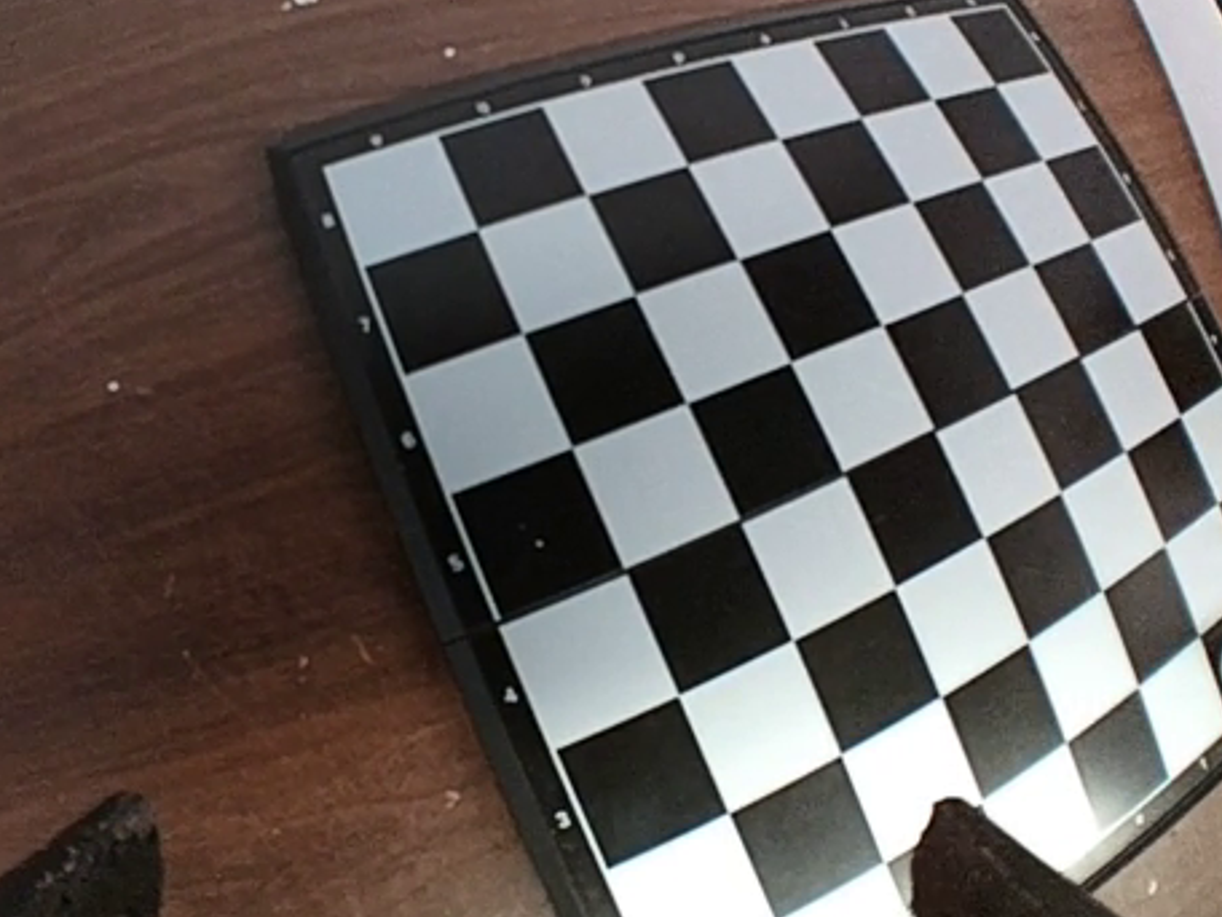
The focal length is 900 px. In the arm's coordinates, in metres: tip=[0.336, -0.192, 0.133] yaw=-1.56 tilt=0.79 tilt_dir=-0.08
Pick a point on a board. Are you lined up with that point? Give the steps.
Board: pixel (807, 414)
Spot straight below the gripper: (497, 787)
Offset right in the image ~ 0.079 m
Offset up in the image ~ 0.092 m
Image right, in the arm's axes = (cos(yaw), sin(yaw)) = (cos(-1.56), sin(-1.56)) = (0.011, -1.000)
Image up, in the arm's axes = (-sin(yaw), cos(yaw)) = (1.000, 0.011)
Move = offset right * image right + offset up * image up = 0.079 * (0.011, -1.000) + 0.092 * (1.000, 0.011) = (0.093, -0.078) m
Target = tip + move = (0.336, -0.192) + (0.093, -0.078) = (0.429, -0.270) m
Distance to move = sqrt(0.093**2 + (-0.078)**2) = 0.121 m
Lined up (within 0.02 m)? 0.121 >= 0.02, so no
